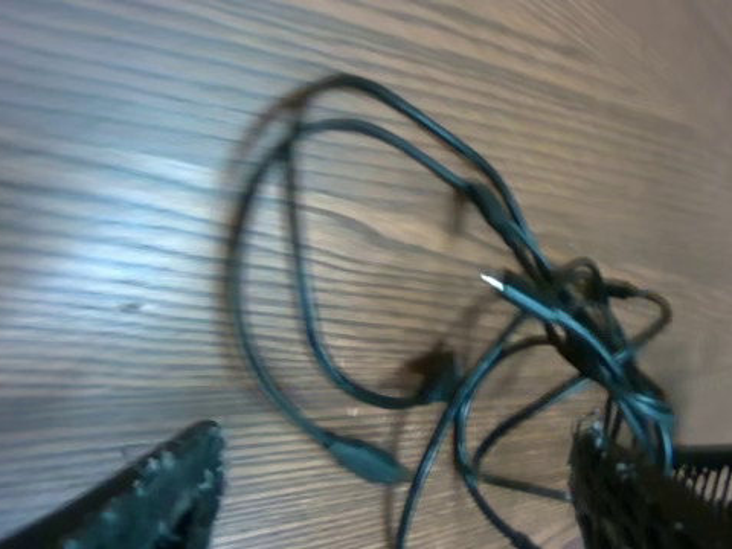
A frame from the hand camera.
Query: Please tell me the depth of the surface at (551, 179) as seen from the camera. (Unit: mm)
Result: 273 mm
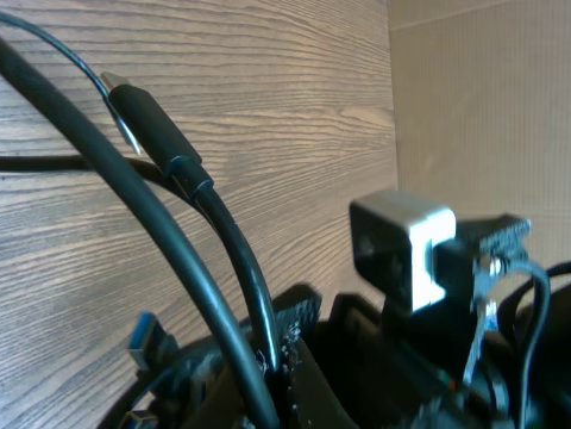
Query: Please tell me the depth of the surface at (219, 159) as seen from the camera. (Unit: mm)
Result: 393 mm
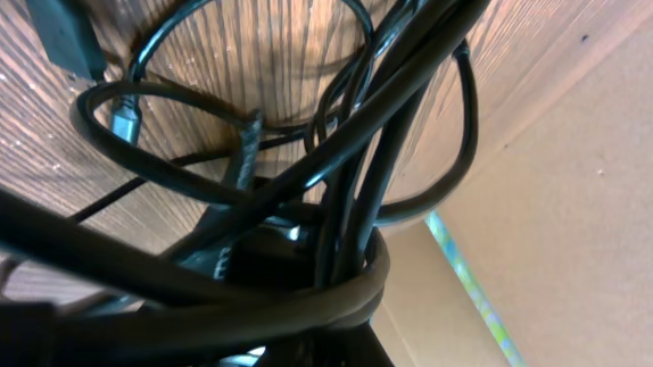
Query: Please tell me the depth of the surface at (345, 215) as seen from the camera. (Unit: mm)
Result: 95 mm
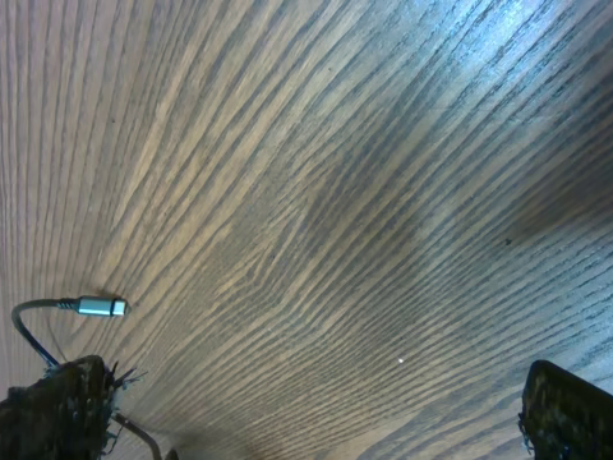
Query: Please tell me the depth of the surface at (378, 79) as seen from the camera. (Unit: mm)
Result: 122 mm
